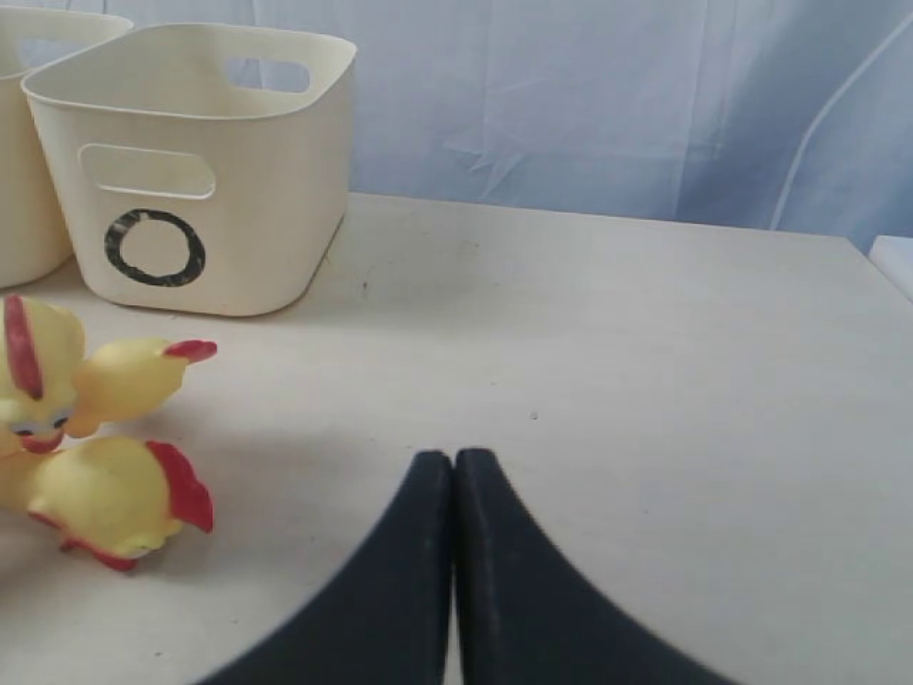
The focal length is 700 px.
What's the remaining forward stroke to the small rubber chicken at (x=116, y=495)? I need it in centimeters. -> 15.0
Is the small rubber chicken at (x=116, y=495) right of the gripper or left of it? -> left
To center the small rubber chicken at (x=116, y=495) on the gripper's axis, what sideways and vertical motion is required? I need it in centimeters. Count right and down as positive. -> (-13.8, 10.2)
